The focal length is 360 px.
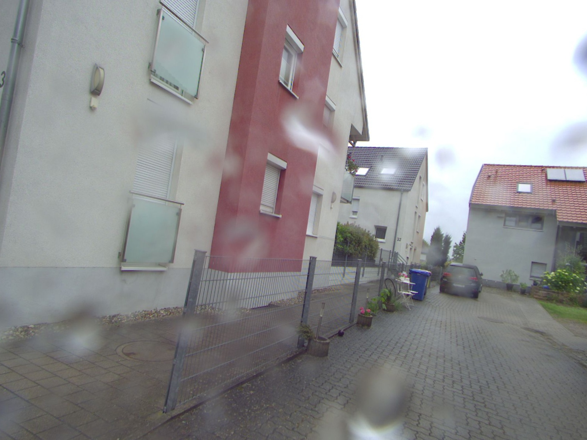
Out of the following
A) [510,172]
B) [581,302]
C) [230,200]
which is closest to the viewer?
[230,200]

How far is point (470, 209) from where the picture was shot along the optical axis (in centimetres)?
2735

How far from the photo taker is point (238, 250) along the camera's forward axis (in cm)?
727

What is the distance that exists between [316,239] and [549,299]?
51.4 ft

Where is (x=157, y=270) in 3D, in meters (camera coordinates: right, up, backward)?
(-2.28, -0.83, -6.10)

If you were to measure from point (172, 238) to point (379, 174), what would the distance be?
901 inches

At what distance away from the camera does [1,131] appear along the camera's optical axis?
4.22 metres

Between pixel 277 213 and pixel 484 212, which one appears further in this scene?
pixel 484 212

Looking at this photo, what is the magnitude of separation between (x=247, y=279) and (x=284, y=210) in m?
1.96

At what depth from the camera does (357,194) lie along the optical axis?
26.5m

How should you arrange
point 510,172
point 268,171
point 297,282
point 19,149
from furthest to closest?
1. point 510,172
2. point 297,282
3. point 268,171
4. point 19,149

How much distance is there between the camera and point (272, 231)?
331 inches

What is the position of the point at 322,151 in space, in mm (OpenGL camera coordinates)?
(924, 2093, -11643)

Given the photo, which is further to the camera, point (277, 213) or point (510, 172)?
point (510, 172)

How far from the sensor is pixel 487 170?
1214 inches

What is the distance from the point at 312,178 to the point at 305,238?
63.9 inches

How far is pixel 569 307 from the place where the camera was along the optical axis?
18.0 m

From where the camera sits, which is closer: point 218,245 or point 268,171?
point 218,245

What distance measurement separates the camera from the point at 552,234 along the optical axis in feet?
81.2

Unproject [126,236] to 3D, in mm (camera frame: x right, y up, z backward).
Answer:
(-2506, -235, -5458)

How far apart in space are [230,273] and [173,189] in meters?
1.90

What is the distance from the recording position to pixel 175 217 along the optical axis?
6.39 metres

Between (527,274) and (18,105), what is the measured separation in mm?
29056
